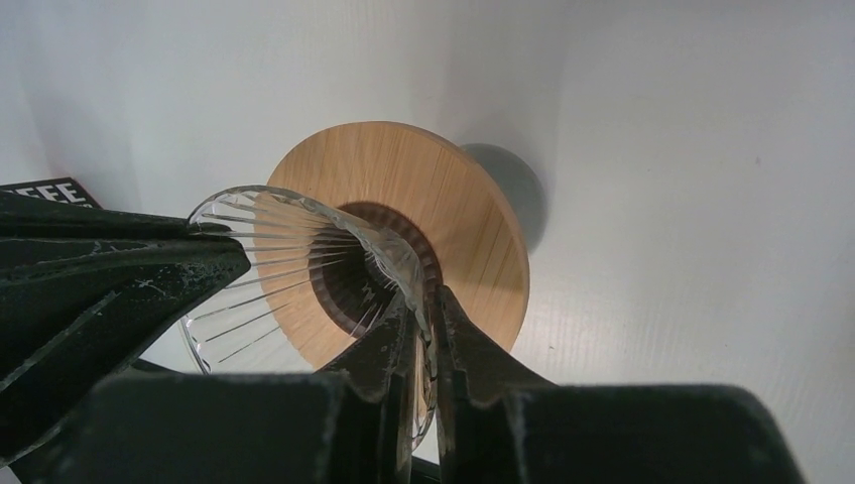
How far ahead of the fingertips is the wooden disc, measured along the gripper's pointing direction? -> about 1.6 in
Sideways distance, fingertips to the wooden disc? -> 0.7 in left
